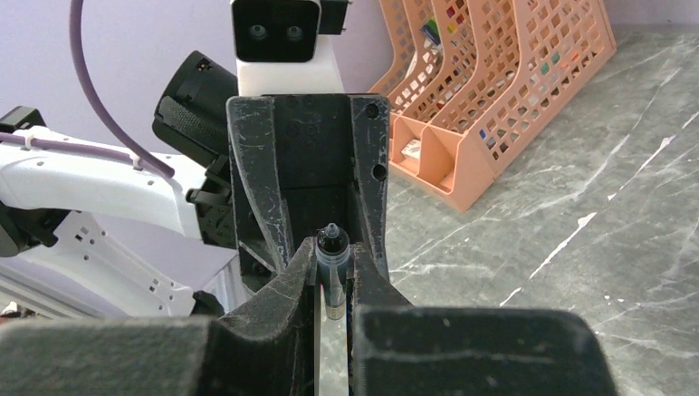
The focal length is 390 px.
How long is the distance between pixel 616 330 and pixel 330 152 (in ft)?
0.989

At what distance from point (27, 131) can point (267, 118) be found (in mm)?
288

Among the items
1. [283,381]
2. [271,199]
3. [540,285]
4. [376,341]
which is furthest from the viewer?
[540,285]

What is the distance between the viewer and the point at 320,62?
0.220 meters

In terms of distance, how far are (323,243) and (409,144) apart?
0.531 metres

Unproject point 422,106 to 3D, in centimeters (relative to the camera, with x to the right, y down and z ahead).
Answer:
(12.1, -15.1, 64.9)

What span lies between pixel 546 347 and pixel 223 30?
2.517 feet

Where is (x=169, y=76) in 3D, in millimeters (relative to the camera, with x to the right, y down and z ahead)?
(-315, -213, 691)

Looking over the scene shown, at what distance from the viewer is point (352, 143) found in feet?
0.679

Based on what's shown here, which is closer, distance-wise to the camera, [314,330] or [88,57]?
[314,330]

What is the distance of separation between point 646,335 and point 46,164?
1.686ft

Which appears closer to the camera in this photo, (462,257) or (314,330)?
(314,330)

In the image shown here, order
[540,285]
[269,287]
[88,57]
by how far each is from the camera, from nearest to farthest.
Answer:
[269,287]
[540,285]
[88,57]

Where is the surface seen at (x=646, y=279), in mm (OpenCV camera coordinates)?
(265, 73, 342)

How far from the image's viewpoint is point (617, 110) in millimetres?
478

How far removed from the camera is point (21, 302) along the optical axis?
687mm

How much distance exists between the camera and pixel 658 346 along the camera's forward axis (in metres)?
0.307

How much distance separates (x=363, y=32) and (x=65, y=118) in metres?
0.553

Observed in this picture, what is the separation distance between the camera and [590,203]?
422 mm

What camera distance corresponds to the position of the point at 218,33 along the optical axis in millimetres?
693

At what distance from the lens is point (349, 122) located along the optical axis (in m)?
0.209

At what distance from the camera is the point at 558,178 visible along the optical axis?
469 millimetres
